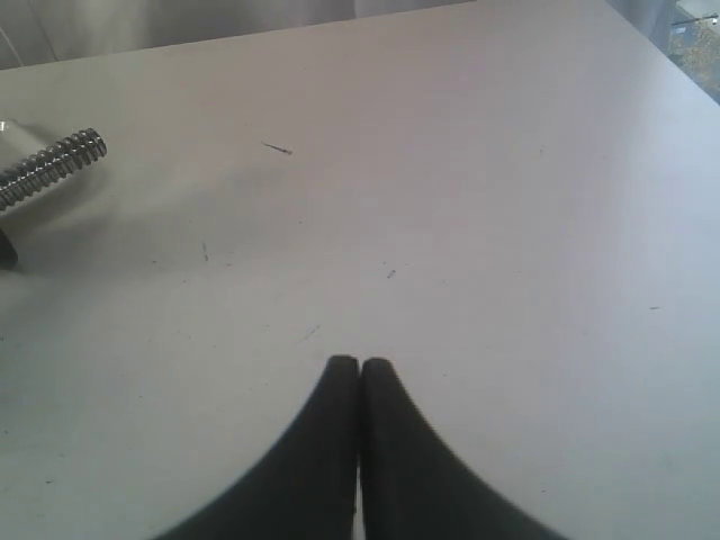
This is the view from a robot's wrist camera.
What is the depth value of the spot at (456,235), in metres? about 0.345 m
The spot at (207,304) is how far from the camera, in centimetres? about 33.2 cm
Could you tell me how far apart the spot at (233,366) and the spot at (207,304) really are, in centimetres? about 5.3 cm
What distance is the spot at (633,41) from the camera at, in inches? about 19.8 in
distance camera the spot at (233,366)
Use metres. about 0.295 m
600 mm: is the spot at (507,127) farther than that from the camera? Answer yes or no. no
